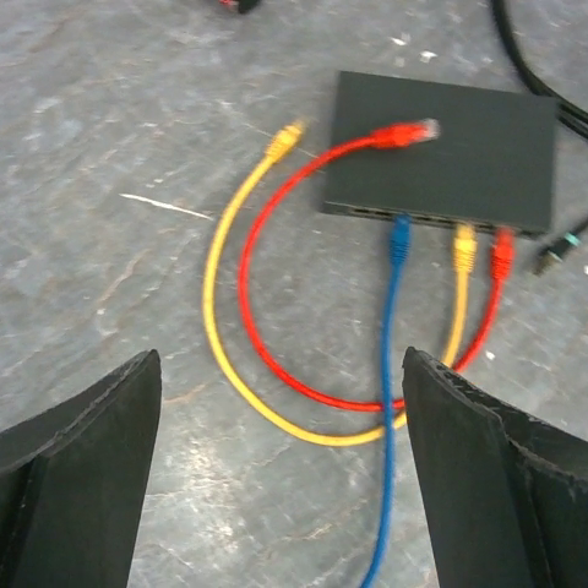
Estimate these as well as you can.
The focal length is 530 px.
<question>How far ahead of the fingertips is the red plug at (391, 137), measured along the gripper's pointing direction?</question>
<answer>22.8 cm</answer>
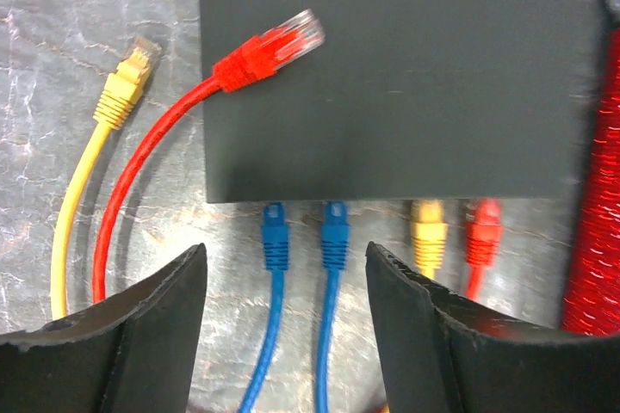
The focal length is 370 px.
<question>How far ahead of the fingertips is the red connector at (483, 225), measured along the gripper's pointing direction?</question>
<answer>2.3 cm</answer>
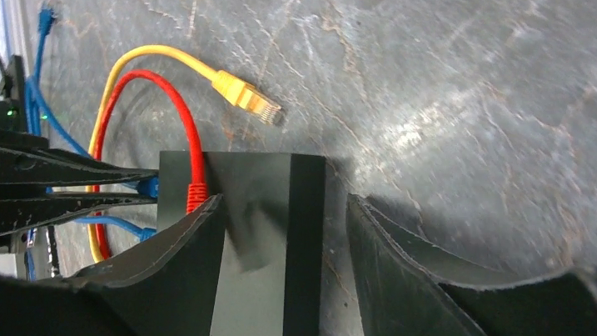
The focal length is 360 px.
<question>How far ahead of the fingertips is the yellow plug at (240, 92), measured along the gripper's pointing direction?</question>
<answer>6.1 cm</answer>
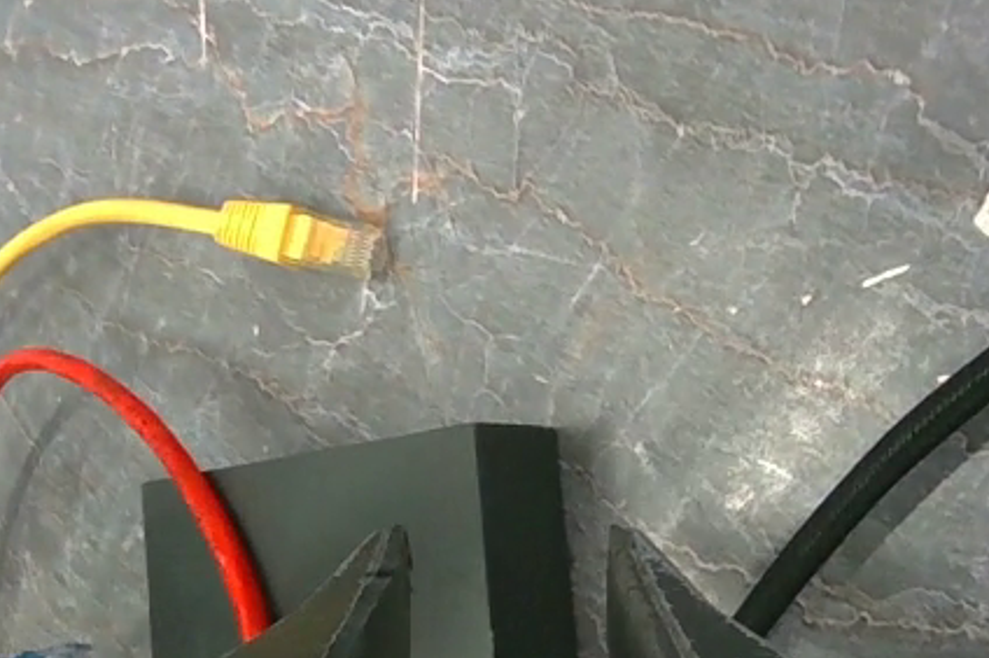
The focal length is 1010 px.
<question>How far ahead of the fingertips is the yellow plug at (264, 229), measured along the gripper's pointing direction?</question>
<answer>9.7 cm</answer>
